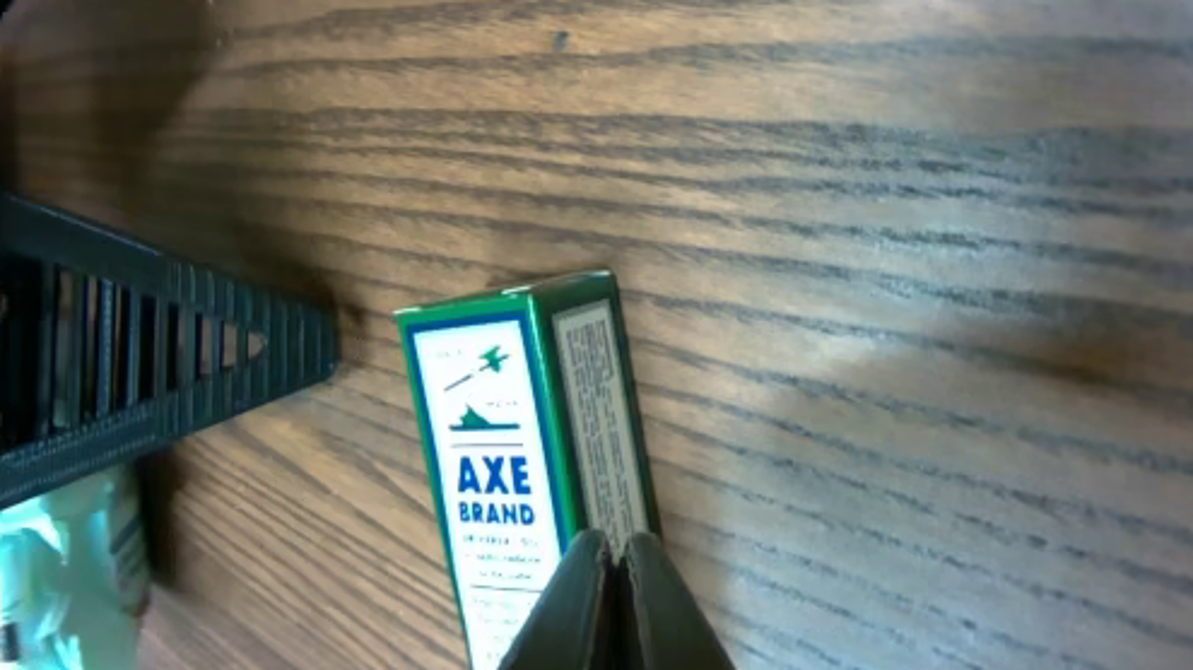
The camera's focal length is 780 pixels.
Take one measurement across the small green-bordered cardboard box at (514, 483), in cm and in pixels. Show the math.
Real size ~ 3.9 cm
Opposite edges: (434, 500), (644, 457)
Size in pixels = sqrt((644 - 434)**2 + (500 - 457)**2) = 214 px
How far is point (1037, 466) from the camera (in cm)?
11.3
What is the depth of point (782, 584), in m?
0.136
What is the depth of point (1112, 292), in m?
0.105
